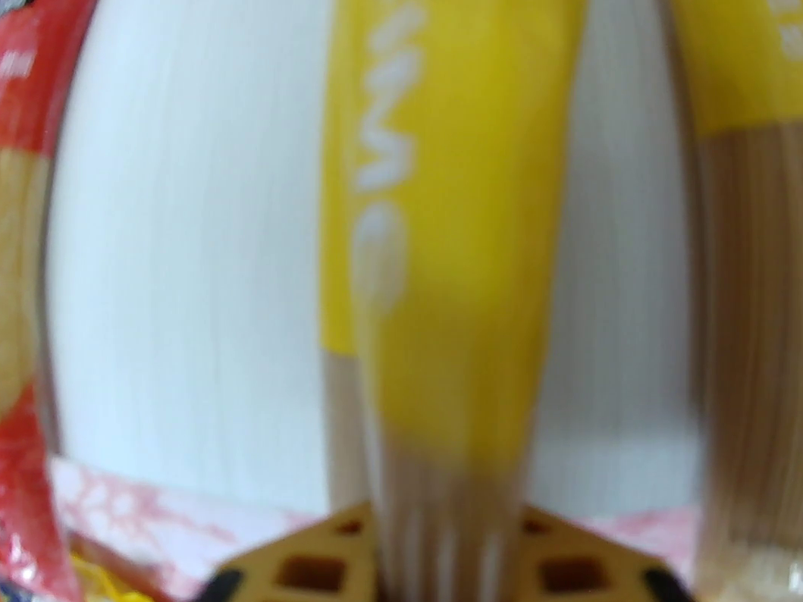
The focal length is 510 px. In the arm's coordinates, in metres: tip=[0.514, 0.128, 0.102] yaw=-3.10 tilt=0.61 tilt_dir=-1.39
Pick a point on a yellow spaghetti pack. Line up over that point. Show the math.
Yellow spaghetti pack: pixel (452, 142)
Spot straight below the gripper: (456, 532)
Error right in the picture ≈ 0.004 m
Error up in the picture ≈ 0.061 m
Picture right, in the arm's axes = (cos(yaw), sin(yaw)) = (cos(-3.10), sin(-3.10)) = (-0.999, -0.042)
Picture up, in the arm's axes = (-sin(yaw), cos(yaw)) = (0.042, -0.999)
Move = error right × picture right + error up × picture up = 0.004 × (-0.999, -0.042) + 0.061 × (0.042, -0.999) = (-0.001, -0.061) m
Target = tip + move = (0.514, 0.128) + (-0.001, -0.061) = (0.513, 0.067) m
Length of the move = √((-0.001)² + (-0.061)²) = 0.061 m
Lined up before moving (within 0.02 m)? 0.061 ≥ 0.02, so no
